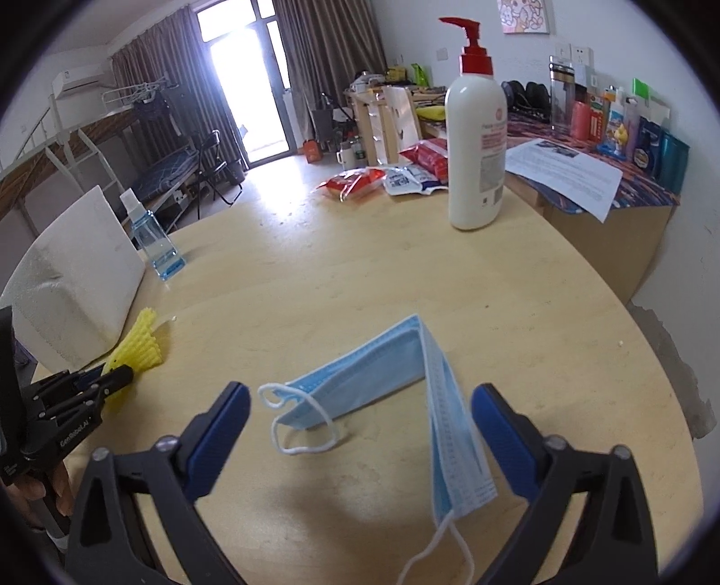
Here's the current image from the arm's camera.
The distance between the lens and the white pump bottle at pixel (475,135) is 17 cm.
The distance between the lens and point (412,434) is 13 cm.
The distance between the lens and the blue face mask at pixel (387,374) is 14 cm.
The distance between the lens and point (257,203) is 37 cm.
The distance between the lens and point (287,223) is 31 cm.
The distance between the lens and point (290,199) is 36 cm.
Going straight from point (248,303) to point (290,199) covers 20 cm.
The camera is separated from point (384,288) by 21 cm.
